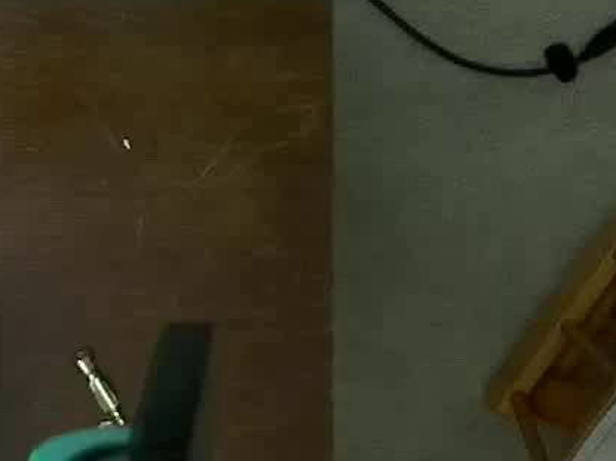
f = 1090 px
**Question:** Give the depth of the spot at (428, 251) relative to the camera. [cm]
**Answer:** ~133.8 centimetres

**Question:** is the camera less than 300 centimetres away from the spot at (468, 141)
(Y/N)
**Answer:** Y

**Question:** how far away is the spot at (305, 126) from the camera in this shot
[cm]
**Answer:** ~69.4 centimetres

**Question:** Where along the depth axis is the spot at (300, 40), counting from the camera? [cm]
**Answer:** ~68.3 centimetres

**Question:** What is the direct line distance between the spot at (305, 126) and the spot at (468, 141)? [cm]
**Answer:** ~66.5 centimetres

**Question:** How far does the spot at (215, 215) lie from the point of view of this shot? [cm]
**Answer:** ~69.0 centimetres

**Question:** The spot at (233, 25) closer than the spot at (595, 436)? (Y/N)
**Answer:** Y

